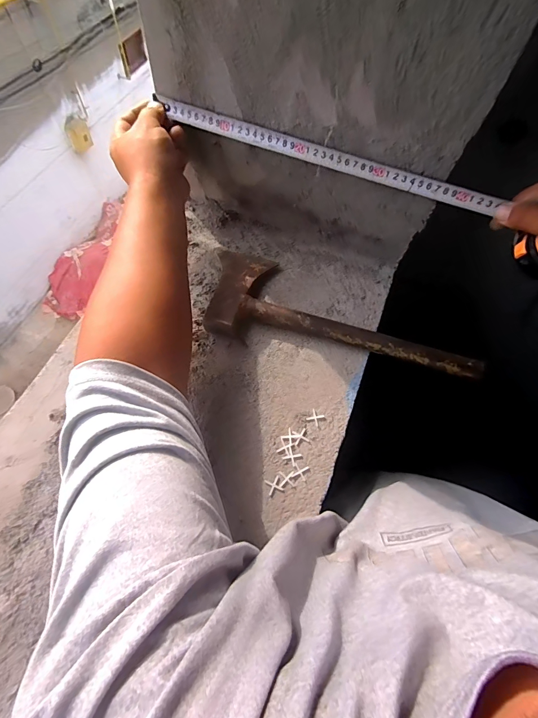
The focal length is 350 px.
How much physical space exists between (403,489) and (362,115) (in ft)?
1.440

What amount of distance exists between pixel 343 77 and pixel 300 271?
0.746 ft

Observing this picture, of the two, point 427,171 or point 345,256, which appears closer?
point 427,171

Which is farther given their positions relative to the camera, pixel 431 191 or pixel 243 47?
pixel 431 191

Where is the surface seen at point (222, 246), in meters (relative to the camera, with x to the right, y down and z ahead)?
(-0.071, -0.171, 0.536)

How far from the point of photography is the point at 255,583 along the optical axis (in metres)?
0.216

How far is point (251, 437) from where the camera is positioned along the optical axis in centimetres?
40.9

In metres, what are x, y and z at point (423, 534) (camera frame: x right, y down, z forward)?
(0.161, 0.183, 0.368)

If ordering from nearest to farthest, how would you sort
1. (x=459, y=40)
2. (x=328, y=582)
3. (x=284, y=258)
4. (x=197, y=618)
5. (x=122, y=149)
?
(x=197, y=618) < (x=328, y=582) < (x=459, y=40) < (x=122, y=149) < (x=284, y=258)

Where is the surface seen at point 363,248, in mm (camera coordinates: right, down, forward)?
(140, -164, 522)

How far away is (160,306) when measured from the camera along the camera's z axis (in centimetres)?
34.1

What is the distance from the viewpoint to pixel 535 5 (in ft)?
0.896

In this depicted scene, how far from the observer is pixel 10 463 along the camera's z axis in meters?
0.381

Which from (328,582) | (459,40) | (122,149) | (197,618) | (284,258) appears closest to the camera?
(197,618)

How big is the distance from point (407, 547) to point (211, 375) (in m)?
0.284

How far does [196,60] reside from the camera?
40.0 centimetres

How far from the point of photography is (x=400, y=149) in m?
0.395

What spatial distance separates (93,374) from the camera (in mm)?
287

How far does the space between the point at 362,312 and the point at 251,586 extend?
374 millimetres

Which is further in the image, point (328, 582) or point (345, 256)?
point (345, 256)

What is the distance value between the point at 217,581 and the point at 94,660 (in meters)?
0.067

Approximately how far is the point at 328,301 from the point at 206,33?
1.077 ft

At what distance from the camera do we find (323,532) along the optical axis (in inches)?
13.86
